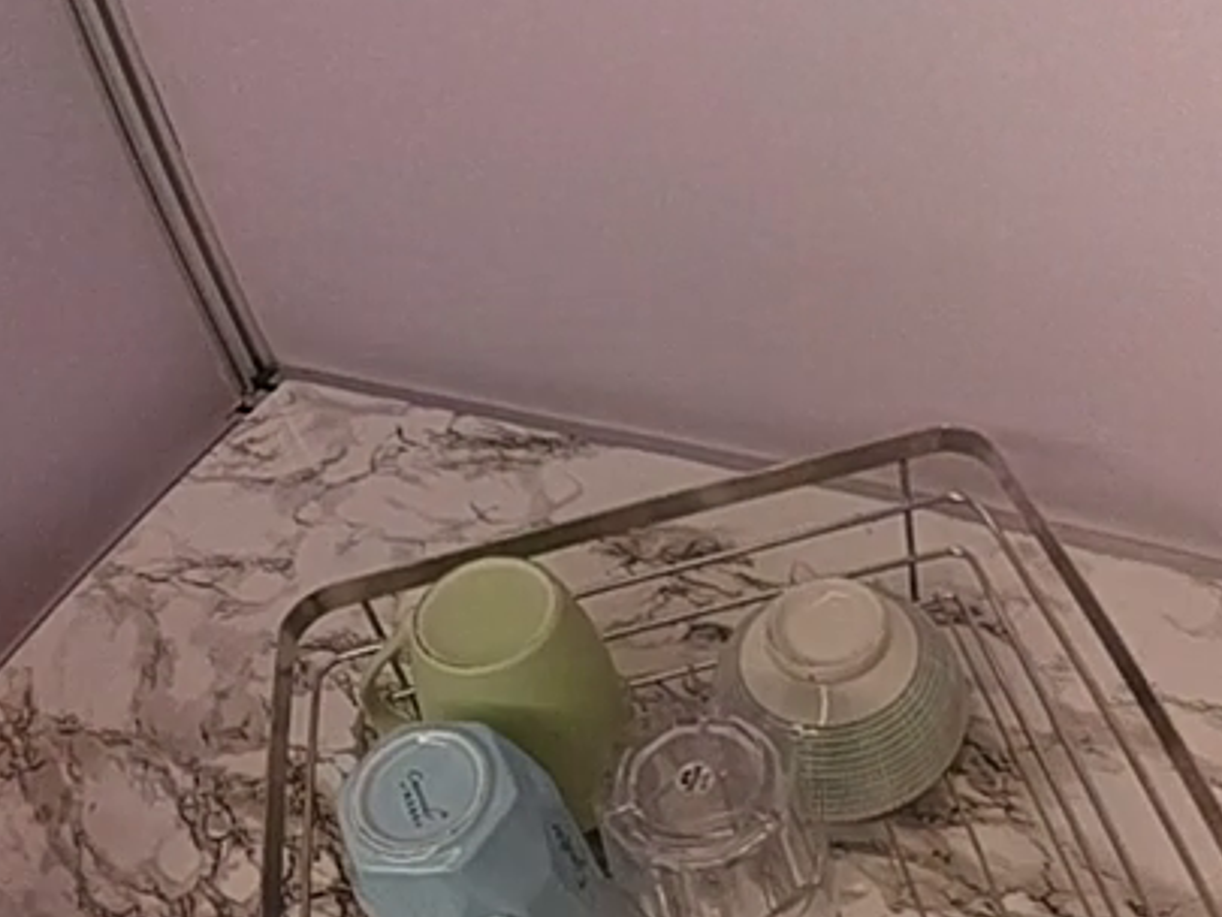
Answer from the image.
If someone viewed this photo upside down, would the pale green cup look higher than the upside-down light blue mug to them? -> No.
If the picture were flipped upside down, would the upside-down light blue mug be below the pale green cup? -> No.
